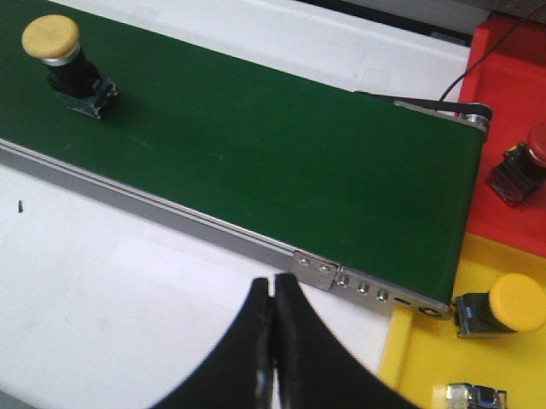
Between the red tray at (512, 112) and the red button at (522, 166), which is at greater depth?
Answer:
The red tray.
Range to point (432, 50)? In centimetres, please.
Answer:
About 46.2 centimetres.
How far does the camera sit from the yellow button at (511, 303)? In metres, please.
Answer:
About 0.271 metres.
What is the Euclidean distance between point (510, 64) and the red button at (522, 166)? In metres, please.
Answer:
About 0.163 metres.
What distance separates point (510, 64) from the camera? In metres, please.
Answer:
About 0.451 metres.
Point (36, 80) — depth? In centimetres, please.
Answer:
About 36.6 centimetres.
